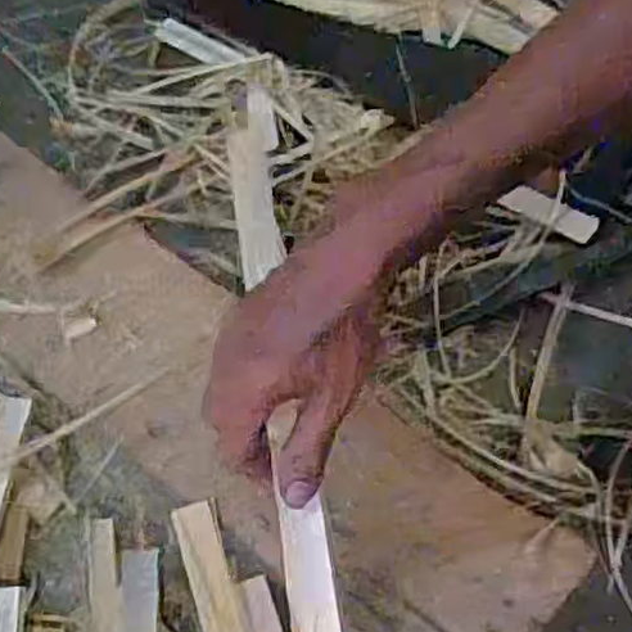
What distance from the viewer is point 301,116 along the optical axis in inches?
25.75

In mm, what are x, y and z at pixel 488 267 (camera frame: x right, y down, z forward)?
(120, -33, 600)

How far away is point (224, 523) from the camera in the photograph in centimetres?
46.9

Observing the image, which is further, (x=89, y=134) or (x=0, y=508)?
(x=89, y=134)

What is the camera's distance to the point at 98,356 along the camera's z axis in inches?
20.49

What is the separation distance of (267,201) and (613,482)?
0.294m

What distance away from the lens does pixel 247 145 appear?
25.19 inches

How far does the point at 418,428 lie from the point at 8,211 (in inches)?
12.12

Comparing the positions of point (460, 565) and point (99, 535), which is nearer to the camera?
point (460, 565)

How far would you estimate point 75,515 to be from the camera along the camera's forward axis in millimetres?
518

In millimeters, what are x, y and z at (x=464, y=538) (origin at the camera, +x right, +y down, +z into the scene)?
(82, 124, 473)

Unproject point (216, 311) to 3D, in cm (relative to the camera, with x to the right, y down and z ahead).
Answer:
(-6.4, -0.3, 54.4)

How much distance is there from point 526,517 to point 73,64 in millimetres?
500

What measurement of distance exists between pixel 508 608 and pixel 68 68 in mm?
534

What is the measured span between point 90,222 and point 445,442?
271 millimetres

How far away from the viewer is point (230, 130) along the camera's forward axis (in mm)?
657

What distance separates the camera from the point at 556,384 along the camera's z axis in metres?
0.560

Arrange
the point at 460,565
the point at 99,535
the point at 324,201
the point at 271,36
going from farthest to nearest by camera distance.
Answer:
the point at 271,36 → the point at 324,201 → the point at 99,535 → the point at 460,565

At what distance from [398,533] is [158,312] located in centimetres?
20.3

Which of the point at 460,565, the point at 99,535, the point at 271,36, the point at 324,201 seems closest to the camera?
the point at 460,565

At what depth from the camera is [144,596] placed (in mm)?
487

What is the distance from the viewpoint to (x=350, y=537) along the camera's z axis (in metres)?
0.467

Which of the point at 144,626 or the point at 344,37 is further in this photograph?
the point at 344,37
